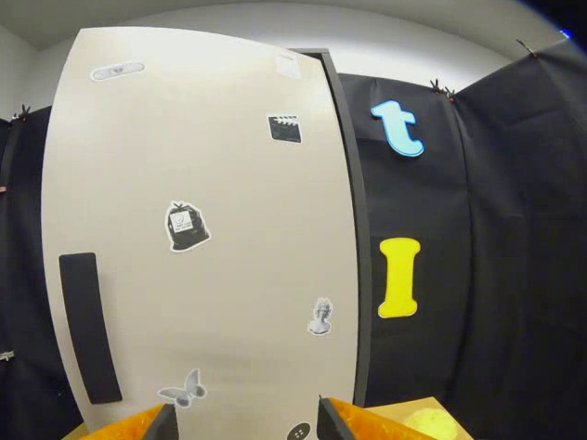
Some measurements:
larger camera distance the point at (435, 105) or the point at (275, 128) - the point at (435, 105)
the point at (274, 105)/the point at (462, 149) farther from lens - the point at (462, 149)
more remote of the point at (29, 389) and the point at (292, 288) - the point at (29, 389)
the point at (305, 332) distance from lens - 13 inches
the point at (292, 288) ↔ the point at (305, 332) distance - 3 inches
